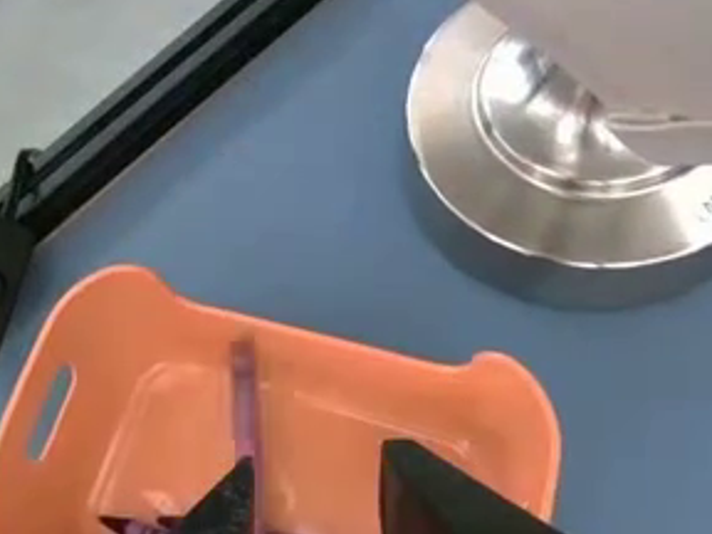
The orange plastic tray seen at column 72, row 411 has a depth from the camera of 0.254 metres.
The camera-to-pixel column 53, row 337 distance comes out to 0.240 metres.
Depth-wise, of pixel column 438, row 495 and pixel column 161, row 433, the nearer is pixel column 438, row 495.
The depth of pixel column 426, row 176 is 0.280 metres.
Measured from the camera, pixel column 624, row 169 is 0.267 metres away.
